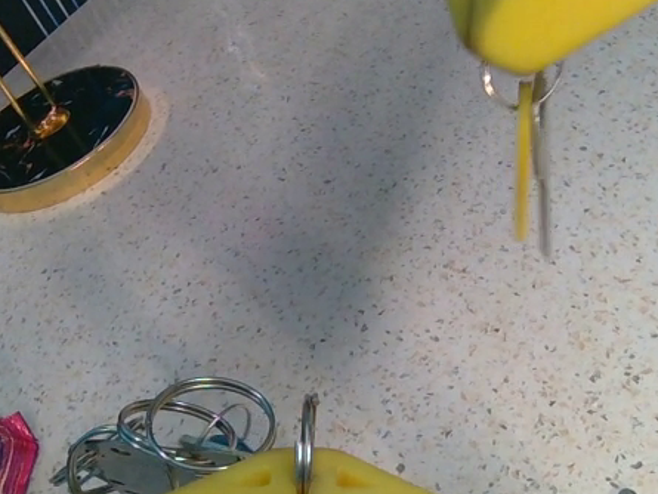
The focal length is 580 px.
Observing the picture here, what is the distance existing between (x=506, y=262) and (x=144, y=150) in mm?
275

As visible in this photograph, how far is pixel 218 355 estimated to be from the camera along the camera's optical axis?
0.288 meters

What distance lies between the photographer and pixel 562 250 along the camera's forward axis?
11.13 inches

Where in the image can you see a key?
[525, 170]

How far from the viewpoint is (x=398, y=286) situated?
0.957 feet

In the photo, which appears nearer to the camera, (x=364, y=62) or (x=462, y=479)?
(x=462, y=479)

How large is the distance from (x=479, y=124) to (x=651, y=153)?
0.305ft

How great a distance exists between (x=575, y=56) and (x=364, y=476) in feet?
1.199

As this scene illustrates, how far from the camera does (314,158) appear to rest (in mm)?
372

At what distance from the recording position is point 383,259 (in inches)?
12.00

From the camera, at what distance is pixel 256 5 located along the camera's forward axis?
0.536 metres

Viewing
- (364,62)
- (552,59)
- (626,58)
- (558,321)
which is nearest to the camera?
(552,59)

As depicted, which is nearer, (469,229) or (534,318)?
(534,318)

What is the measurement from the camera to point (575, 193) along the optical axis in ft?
0.998

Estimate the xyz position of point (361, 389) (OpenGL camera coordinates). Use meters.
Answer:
(0.014, -0.064, -0.258)

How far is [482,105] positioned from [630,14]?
27.0 centimetres

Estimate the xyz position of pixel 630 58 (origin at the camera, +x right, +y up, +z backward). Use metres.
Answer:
(0.183, 0.114, -0.363)

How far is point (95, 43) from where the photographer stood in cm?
57.1
